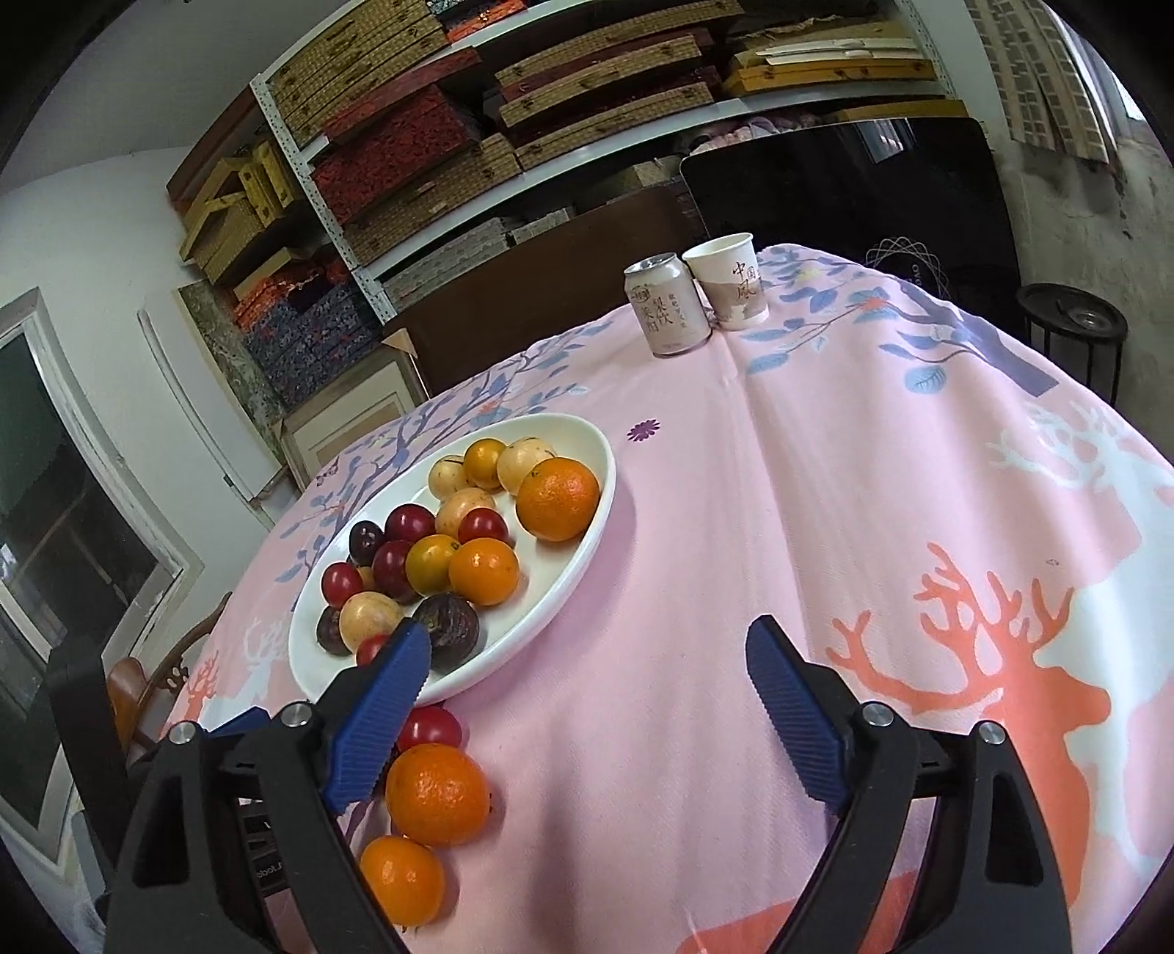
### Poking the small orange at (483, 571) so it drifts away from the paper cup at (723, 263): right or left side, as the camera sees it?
right

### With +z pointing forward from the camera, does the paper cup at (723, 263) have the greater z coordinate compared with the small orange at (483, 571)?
yes

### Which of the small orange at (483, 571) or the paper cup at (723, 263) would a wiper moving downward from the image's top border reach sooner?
the paper cup

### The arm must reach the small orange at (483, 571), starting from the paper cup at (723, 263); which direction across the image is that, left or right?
left

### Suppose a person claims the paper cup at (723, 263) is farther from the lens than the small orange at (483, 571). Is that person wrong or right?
right

